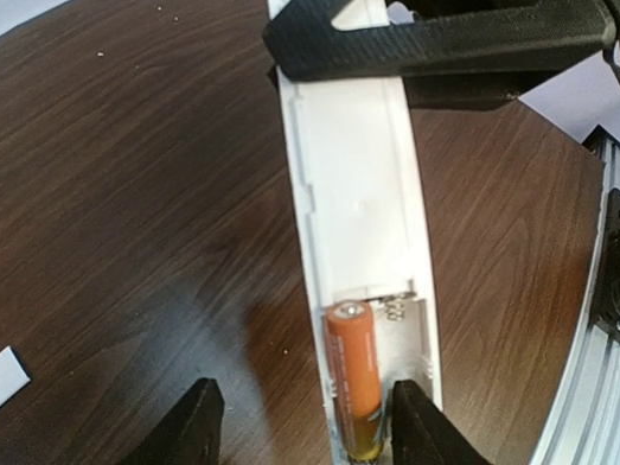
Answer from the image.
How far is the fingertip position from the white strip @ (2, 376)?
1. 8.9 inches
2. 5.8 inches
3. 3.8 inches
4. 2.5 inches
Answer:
1. 8.9 inches
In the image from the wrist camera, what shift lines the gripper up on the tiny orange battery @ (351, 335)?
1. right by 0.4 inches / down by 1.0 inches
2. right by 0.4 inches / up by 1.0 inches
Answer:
2. right by 0.4 inches / up by 1.0 inches
